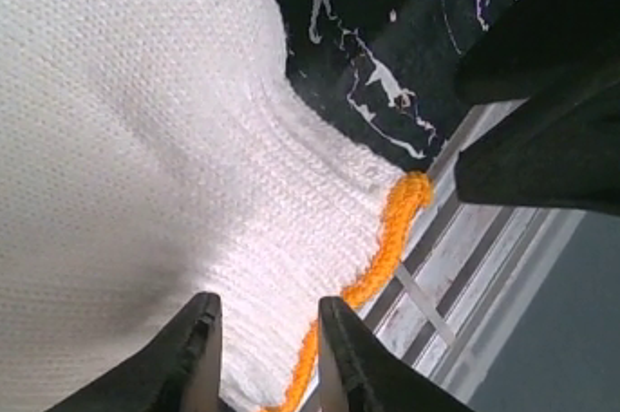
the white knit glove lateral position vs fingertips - left by 5.1 cm
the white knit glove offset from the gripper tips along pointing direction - 2.1 cm
